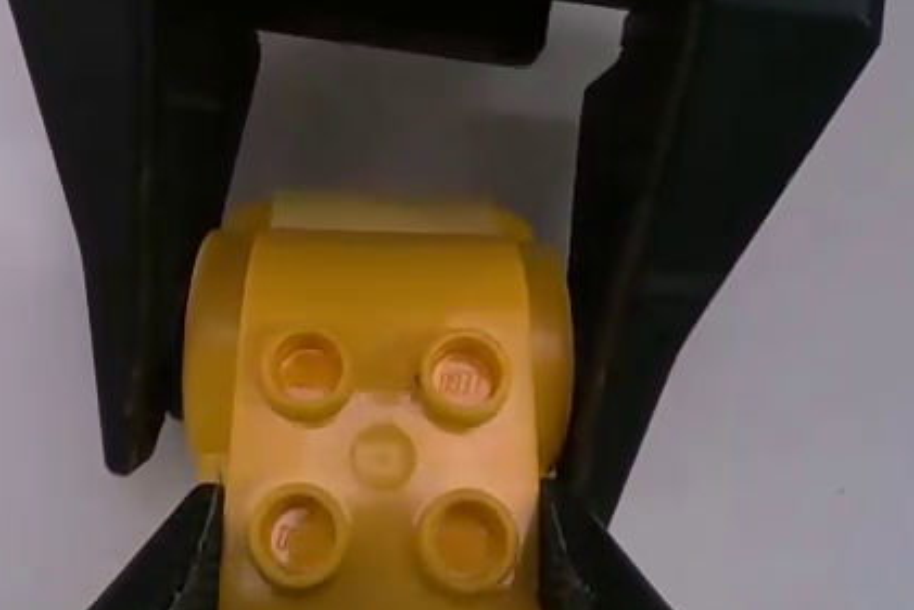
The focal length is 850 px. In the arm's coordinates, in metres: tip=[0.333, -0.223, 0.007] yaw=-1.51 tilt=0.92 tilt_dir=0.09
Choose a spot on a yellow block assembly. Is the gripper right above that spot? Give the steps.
Yellow block assembly: at (383, 439)
Where the gripper would land: (363, 534)
Error right in the picture ≈ 0.001 m
Error up in the picture ≈ 0.008 m
Picture right, in the arm's axes = (cos(yaw), sin(yaw)) = (cos(-1.51), sin(-1.51)) = (0.061, -0.998)
Picture up, in the arm's axes = (-sin(yaw), cos(yaw)) = (0.998, 0.061)
Move = error right * picture right + error up * picture up = 0.001 * (0.061, -0.998) + 0.008 * (0.998, 0.061) = (0.008, -0.001) m
Target = tip + move = (0.333, -0.223) + (0.008, -0.001) = (0.341, -0.224) m
Distance to move = sqrt(0.008^2 + (-0.001)^2) = 0.008 m
Lined up (within 0.02 m)? 0.008 < 0.02, so yes
